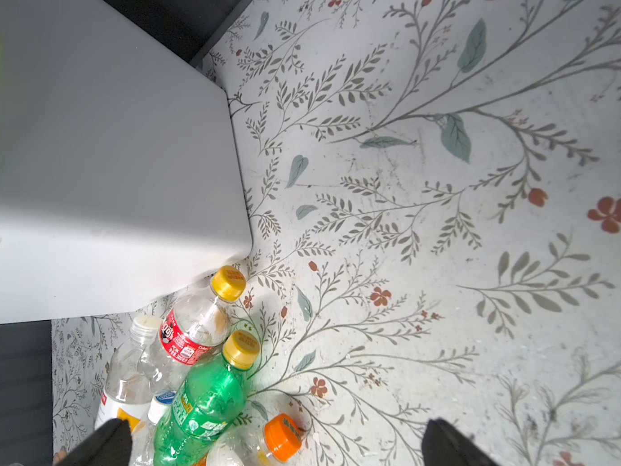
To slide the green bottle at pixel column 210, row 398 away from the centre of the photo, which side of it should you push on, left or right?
Right

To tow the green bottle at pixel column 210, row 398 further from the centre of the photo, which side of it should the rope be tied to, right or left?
Left

